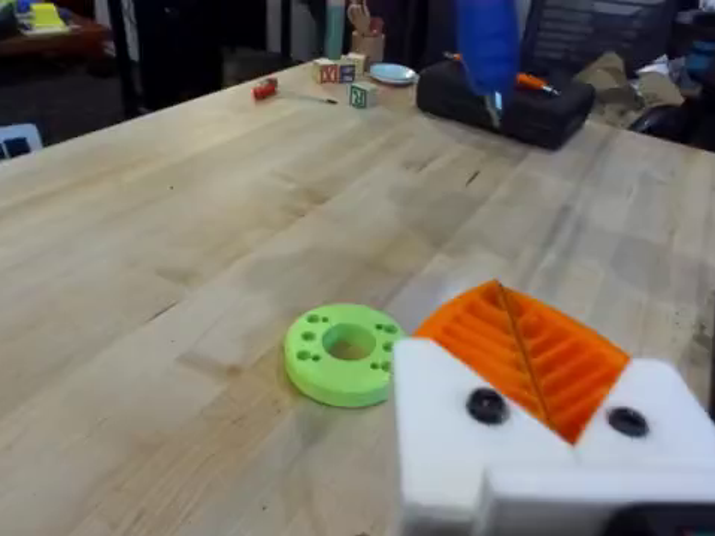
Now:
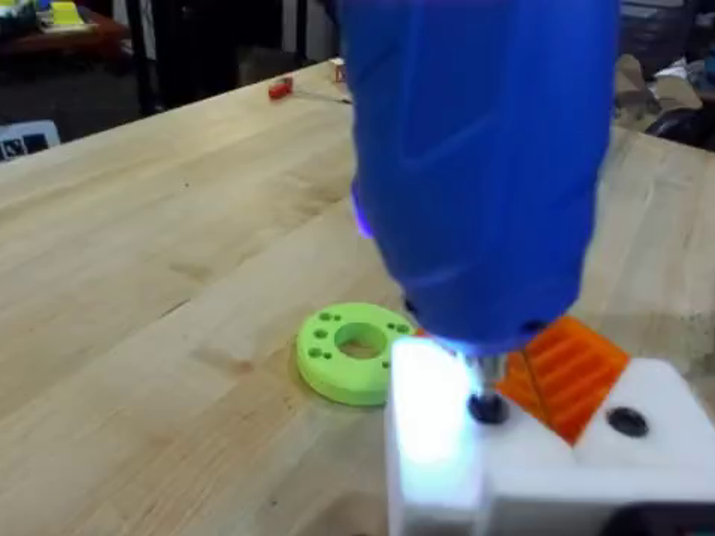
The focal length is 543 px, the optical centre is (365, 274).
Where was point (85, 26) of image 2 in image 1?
[66, 28]
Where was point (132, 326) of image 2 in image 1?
[117, 332]
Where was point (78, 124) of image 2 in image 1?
[60, 127]
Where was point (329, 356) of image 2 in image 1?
[317, 358]
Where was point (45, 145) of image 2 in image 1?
[27, 149]
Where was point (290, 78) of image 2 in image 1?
[274, 78]
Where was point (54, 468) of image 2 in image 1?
[39, 478]
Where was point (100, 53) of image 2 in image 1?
[82, 55]
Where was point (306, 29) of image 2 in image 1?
[291, 28]
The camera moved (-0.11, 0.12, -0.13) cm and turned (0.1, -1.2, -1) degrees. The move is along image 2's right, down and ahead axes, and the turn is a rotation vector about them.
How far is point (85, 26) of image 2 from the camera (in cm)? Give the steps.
Same point in image 1: (66, 28)
Lens distortion: small
Corrected for the turn = (66, 28) rotated by (-0.1, 1.2, 1) degrees = (85, 27)
Parallax in y = 27 - 26 = 1 px, too small to triangulate
Depth by eye ≈ 134.8 cm
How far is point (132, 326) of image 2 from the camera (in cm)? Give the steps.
Same point in image 1: (117, 332)
Lens distortion: small
Corrected for the turn = (117, 332) rotated by (-0.1, 1.2, 1) degrees = (130, 328)
Parallax in x = 130 - 132 = -2 px, too small to triangulate
Depth by eye ≈ 39.8 cm
